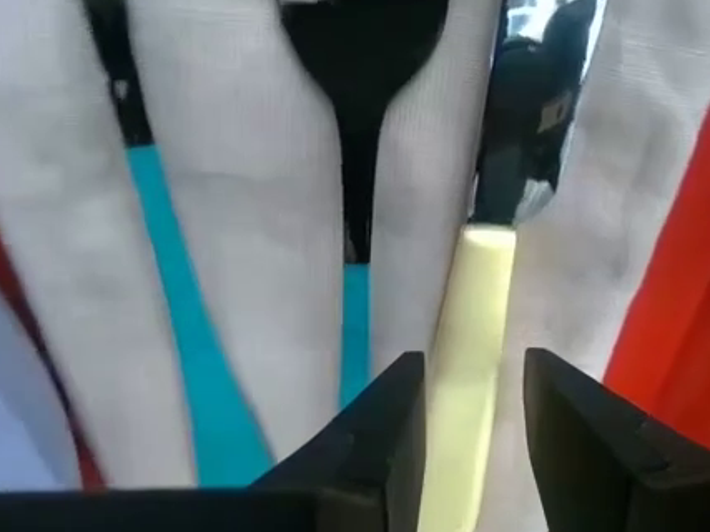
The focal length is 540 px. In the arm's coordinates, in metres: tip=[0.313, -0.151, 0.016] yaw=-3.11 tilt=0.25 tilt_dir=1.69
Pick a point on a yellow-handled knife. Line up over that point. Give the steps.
Yellow-handled knife: pixel (479, 295)
Going straight down, the gripper lands at: (472, 372)
Error right in the picture ~ 0.001 m
Error up in the picture ~ 0.017 m
Picture right, in the arm's axes = (cos(yaw), sin(yaw)) = (cos(-3.11), sin(-3.11)) = (-1.000, -0.032)
Picture up, in the arm's axes = (-sin(yaw), cos(yaw)) = (0.032, -1.000)
Move = error right * picture right + error up * picture up = 0.001 * (-1.000, -0.032) + 0.017 * (0.032, -1.000) = (0.000, -0.017) m
Goal = tip + move = (0.313, -0.151) + (0.000, -0.017) = (0.313, -0.168) m
Distance to move = sqrt(0.000**2 + (-0.017)**2) = 0.017 m
Lined up already (within 0.02 m)? 0.017 < 0.02, so yes
